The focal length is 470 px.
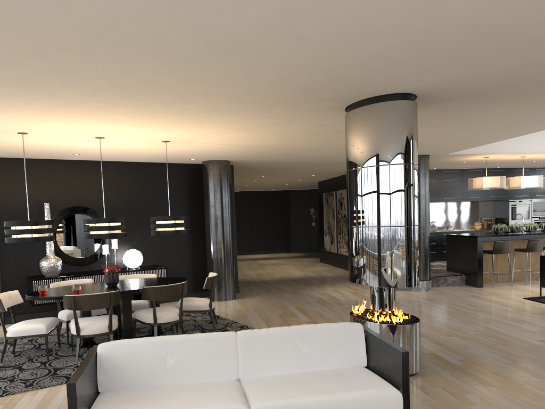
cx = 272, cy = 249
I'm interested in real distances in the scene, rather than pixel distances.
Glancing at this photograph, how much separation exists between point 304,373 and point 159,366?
102cm

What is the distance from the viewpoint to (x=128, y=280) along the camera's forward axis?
22.3 feet

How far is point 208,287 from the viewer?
6.67m

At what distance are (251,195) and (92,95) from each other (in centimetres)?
1604

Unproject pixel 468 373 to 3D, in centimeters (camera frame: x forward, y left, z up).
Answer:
(467, -194, -123)

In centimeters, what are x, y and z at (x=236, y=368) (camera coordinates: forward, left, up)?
(334, 26, -85)

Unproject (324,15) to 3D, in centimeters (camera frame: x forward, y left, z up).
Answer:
(262, -29, 131)

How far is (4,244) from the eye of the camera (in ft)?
25.3

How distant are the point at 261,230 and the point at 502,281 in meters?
11.4

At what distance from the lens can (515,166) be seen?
1290 cm

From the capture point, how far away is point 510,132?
22.8 feet

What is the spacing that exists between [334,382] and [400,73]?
248 cm

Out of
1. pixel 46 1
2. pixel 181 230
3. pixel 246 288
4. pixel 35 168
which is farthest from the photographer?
pixel 246 288

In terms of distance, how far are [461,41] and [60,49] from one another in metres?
2.61

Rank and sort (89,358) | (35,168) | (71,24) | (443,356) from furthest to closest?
1. (35,168)
2. (443,356)
3. (89,358)
4. (71,24)

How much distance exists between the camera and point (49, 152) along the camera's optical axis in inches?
286

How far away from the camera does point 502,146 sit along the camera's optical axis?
961 centimetres

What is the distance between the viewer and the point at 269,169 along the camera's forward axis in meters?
11.1

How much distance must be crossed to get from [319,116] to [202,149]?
2827 mm

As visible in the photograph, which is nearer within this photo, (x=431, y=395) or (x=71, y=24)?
(x=71, y=24)

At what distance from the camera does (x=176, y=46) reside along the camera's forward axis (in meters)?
3.01

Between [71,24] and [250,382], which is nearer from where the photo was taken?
[71,24]
